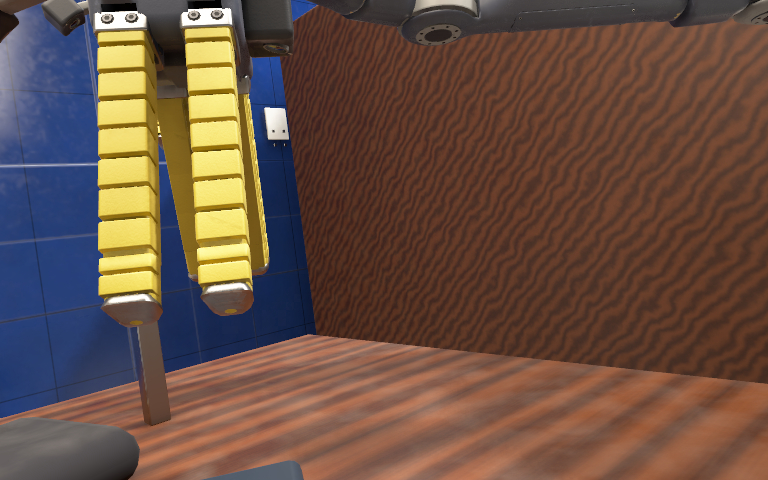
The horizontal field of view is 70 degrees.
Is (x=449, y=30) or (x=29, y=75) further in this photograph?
(x=29, y=75)

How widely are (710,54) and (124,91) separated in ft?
4.570

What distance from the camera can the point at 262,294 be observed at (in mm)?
2668

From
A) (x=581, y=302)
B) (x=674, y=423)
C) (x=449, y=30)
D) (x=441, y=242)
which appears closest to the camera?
(x=674, y=423)

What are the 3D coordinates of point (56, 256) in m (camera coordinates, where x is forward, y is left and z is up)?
(2.099, 1.244, -0.063)

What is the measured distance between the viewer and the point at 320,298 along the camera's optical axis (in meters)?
2.498

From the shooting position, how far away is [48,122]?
2.111 m

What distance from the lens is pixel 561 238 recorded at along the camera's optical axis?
1.576 meters

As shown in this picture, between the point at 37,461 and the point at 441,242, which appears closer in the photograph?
the point at 37,461

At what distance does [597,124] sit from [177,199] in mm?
1379

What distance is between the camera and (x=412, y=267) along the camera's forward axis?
2.037m

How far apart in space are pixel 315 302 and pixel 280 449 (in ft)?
6.817

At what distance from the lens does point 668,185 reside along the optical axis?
4.421 feet

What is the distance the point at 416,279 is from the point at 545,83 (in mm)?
823

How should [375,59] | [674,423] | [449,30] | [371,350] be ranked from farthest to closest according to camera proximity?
1. [375,59]
2. [371,350]
3. [449,30]
4. [674,423]

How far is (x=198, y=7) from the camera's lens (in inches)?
8.84

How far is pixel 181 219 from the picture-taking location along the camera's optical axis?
0.971 feet

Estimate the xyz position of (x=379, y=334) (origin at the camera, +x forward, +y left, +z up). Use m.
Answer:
(2.220, 0.018, -0.380)

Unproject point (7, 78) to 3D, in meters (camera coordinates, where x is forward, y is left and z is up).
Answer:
(2.033, 1.385, 0.594)

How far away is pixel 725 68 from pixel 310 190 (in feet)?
5.412

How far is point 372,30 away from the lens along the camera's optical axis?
80.80 inches

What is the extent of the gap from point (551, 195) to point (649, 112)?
1.111 ft

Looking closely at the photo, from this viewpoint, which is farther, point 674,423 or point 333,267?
point 333,267
